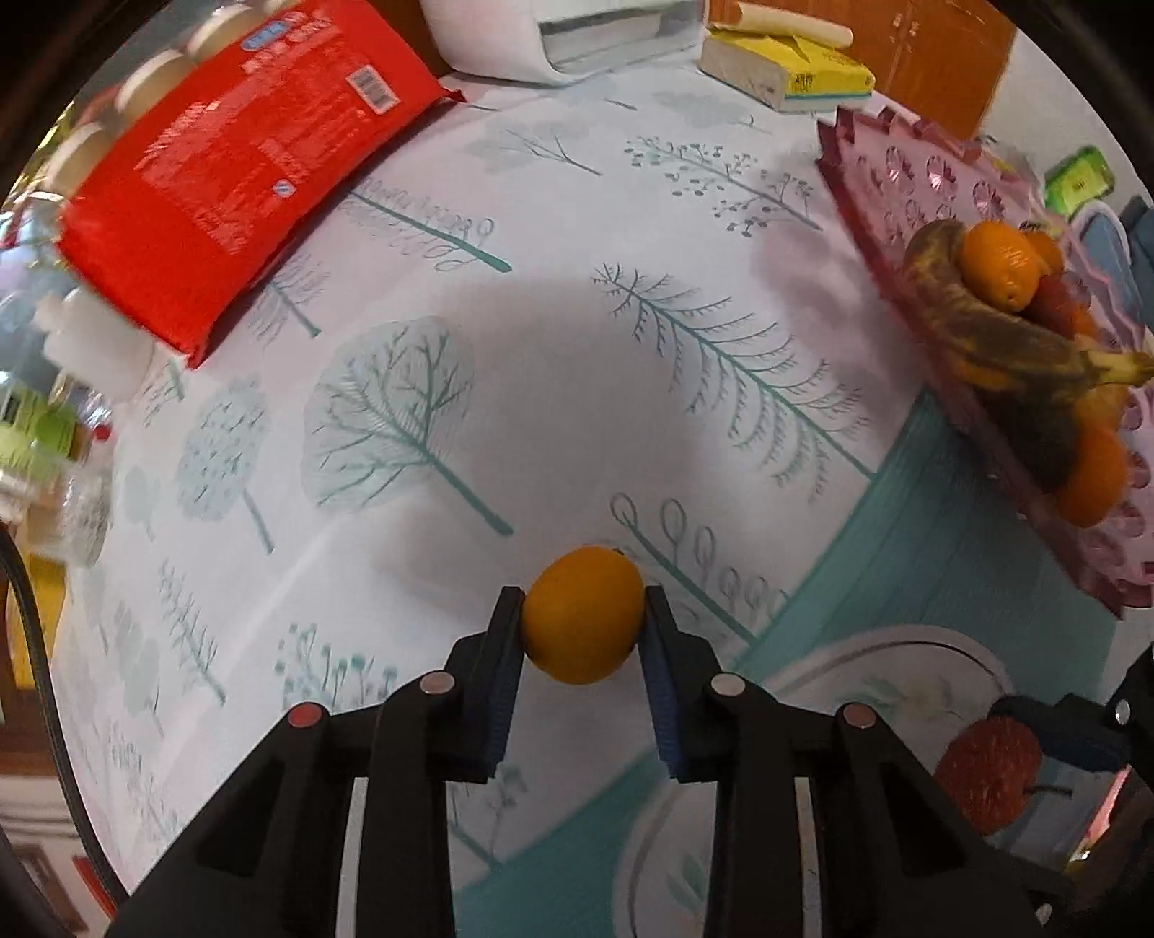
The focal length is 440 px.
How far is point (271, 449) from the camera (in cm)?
17.8
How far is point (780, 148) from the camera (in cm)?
20.7
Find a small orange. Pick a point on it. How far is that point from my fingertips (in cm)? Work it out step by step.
Where the fingertips would meet: pixel (573, 604), depth ~ 13.1 cm
Small orange: pixel (583, 613), depth ~ 10.0 cm
Ahead = object depth - fingertip depth = 10.0 - 13.1 = -3.1 cm
Right of the fingertips ~ 0.2 cm
Down from the fingertips ~ -0.6 cm
Distance = sqrt(ahead**2 + right**2 + down**2) = sqrt((-3.1)**2 + 0.2**2 + (-0.6)**2) = 3.2 cm
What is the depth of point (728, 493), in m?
0.15
